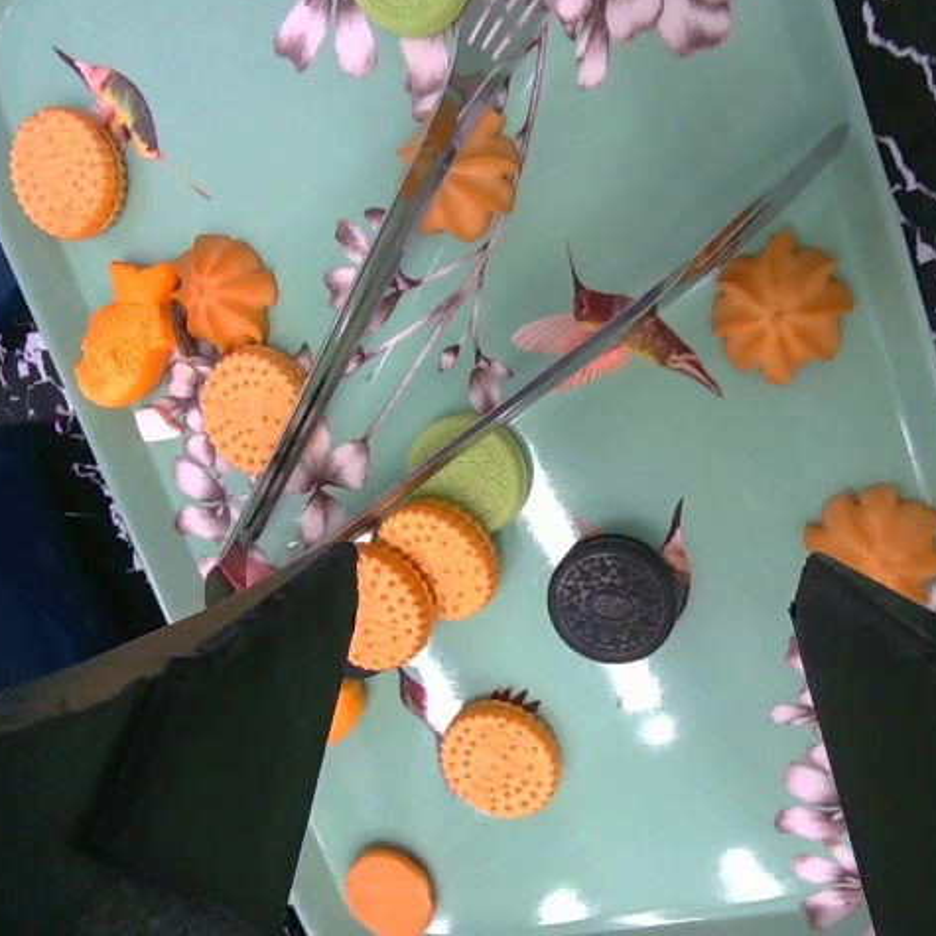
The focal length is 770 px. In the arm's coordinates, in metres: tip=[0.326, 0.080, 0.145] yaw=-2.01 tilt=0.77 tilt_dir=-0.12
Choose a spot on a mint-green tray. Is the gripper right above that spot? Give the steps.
Mint-green tray: at (694, 816)
Where the gripper would land: (677, 477)
Offset right in the image ≈ 0.006 m
Offset up in the image ≈ -0.132 m
Image right, in the arm's axes = (cos(yaw), sin(yaw)) = (cos(-2.01), sin(-2.01)) = (-0.425, -0.905)
Image up, in the arm's axes = (-sin(yaw), cos(yaw)) = (0.905, -0.425)
Move = offset right × image right + offset up × image up = 0.006 × (-0.425, -0.905) + (-0.132) × (0.905, -0.425) = (-0.122, 0.051) m
New position = tip + move = (0.326, 0.080) + (-0.122, 0.051) = (0.204, 0.131) m
Distance to move = √((-0.122)² + 0.051²) = 0.132 m
Lined up (within 0.02 m)? 0.132 ≥ 0.02, so no
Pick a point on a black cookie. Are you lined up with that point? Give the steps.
Black cookie: at (611, 590)
Where the gripper would land: (677, 477)
Offset right in the image ≈ -0.021 m
Offset up in the image ≈ -0.038 m
Image right, in the arm's axes = (cos(yaw), sin(yaw)) = (cos(-2.01), sin(-2.01)) = (-0.425, -0.905)
Image up, in the arm's axes = (-sin(yaw), cos(yaw)) = (0.905, -0.425)
Move = offset right × image right + offset up × image up = -0.021 × (-0.425, -0.905) + (-0.038) × (0.905, -0.425) = (-0.025, 0.035) m
New position = tip + move = (0.326, 0.080) + (-0.025, 0.035) = (0.301, 0.115) m
Distance to move = √((-0.025)² + 0.035²) = 0.043 m
Lined up (within 0.02 m)? 0.043 ≥ 0.02, so no
